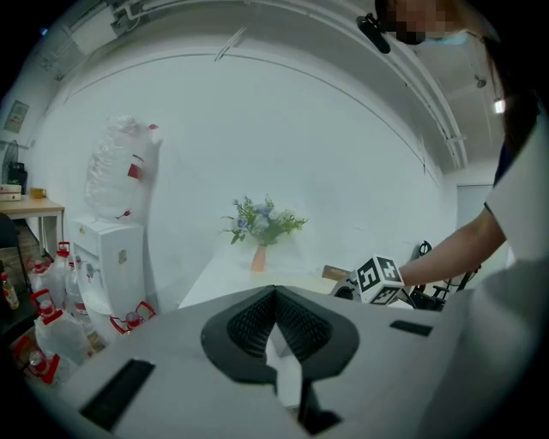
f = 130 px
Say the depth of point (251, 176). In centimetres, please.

66 centimetres

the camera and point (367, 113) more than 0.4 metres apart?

Yes

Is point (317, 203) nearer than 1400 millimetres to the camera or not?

Yes

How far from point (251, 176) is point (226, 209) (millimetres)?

221 millimetres

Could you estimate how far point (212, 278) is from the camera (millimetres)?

429 millimetres

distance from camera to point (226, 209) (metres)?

0.64 metres

